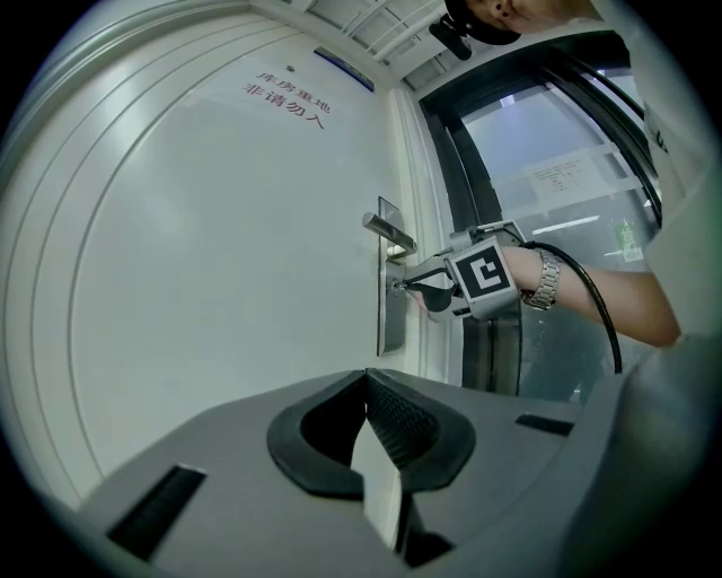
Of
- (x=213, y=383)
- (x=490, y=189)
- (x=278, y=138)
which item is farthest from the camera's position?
(x=490, y=189)

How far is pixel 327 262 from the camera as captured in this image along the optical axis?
25.0 centimetres

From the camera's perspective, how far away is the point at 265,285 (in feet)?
0.622

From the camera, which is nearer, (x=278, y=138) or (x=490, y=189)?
(x=278, y=138)

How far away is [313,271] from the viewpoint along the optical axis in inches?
9.17

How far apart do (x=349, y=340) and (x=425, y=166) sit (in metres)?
0.556

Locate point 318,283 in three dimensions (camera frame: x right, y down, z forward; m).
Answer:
(-0.060, -0.005, 0.236)

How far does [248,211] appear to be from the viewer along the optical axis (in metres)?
0.182

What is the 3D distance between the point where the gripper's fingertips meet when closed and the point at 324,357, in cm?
13.7

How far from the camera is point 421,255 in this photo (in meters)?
0.368

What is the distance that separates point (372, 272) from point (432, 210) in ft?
0.902

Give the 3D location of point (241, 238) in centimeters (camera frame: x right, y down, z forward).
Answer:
(-14.2, -5.9, 17.5)

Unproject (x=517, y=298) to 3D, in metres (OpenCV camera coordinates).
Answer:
(0.152, 0.011, 0.132)

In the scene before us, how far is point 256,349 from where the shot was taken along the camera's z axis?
172mm

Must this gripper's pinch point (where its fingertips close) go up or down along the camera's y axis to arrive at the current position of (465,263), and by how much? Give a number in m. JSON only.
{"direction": "up", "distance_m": 0.078}

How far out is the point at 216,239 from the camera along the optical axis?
155mm

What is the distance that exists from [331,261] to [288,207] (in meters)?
0.101

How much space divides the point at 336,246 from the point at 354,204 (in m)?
0.102

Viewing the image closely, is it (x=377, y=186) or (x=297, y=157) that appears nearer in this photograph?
(x=297, y=157)

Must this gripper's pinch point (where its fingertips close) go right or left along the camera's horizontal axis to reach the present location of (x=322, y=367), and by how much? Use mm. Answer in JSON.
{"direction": "left", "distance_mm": 62}

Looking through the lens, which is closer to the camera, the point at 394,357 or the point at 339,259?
the point at 339,259

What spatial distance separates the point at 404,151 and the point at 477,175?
1.534 ft

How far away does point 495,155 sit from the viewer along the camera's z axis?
0.555m

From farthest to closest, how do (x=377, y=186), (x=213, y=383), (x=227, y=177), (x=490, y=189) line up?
1. (x=490, y=189)
2. (x=377, y=186)
3. (x=227, y=177)
4. (x=213, y=383)

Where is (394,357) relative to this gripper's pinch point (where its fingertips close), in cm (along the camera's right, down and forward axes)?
(5.7, 8.2, 20.4)

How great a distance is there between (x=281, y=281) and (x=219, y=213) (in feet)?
0.372

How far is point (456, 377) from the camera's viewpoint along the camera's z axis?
430 mm
